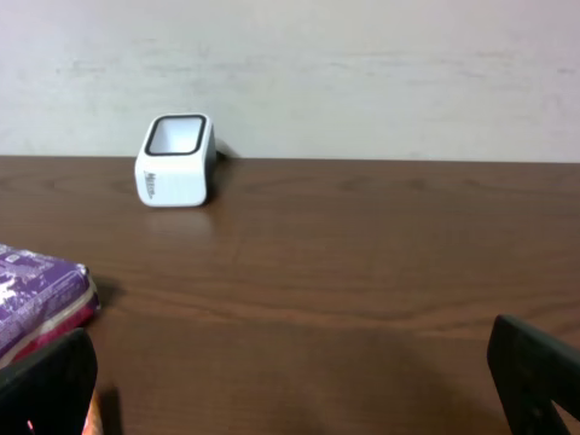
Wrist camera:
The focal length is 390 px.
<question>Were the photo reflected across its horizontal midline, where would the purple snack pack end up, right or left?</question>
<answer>left</answer>
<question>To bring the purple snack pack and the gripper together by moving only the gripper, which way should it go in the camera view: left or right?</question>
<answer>left</answer>
